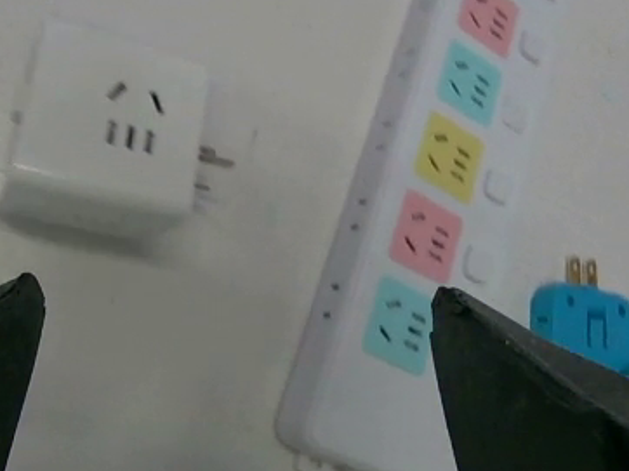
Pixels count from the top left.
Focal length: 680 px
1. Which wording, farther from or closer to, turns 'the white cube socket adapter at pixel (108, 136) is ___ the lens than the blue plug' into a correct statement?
closer to
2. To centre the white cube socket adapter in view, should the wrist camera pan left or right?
left
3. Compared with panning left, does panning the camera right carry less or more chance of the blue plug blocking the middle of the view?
more
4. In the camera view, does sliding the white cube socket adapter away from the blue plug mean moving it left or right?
left
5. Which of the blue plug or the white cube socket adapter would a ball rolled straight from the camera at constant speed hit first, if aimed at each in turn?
the white cube socket adapter
